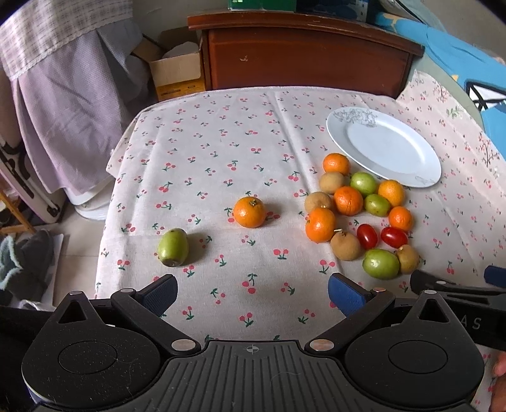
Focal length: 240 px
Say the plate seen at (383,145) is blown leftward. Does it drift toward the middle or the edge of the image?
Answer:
the middle
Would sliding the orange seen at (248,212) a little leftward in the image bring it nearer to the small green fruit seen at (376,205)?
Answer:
no
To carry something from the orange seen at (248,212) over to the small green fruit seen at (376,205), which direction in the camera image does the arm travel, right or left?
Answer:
right
